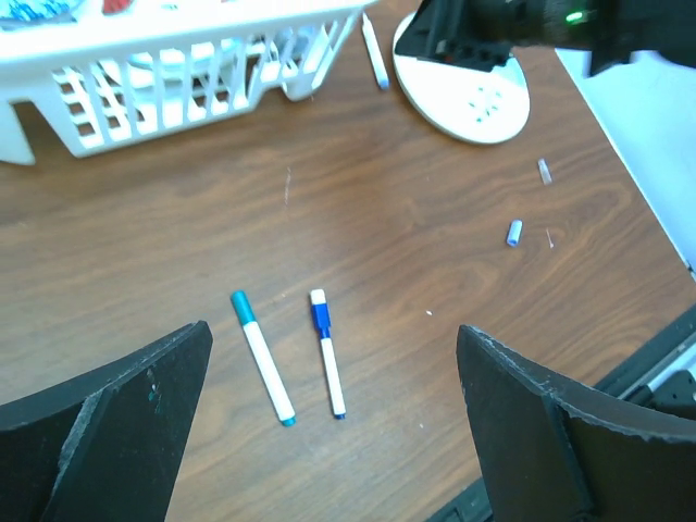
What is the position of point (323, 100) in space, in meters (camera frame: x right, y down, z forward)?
(-0.036, -0.185, 0.478)

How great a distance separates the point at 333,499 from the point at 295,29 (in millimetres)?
380

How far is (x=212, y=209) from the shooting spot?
39.4cm

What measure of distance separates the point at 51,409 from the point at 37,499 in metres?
0.015

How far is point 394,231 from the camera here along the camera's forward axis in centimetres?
45.7

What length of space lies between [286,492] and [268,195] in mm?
267

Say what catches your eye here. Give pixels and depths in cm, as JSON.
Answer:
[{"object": "white round plate", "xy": [468, 98], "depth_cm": 55.2}, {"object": "small blue pen cap", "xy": [513, 231], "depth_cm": 51.0}]

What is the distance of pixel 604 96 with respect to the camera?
2.269 feet

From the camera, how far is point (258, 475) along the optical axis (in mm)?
340

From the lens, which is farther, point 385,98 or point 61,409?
point 385,98

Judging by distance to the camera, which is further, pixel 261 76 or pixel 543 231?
pixel 543 231

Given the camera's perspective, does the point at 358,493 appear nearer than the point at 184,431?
No

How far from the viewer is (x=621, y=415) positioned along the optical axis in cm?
7.4

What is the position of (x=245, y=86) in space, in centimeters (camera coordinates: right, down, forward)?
(-10.6, -17.2, 40.7)

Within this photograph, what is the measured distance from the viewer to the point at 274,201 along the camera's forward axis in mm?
419

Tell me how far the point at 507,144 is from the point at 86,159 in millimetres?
486

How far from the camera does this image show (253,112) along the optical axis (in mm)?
441

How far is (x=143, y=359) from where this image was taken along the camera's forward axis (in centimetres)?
10.6
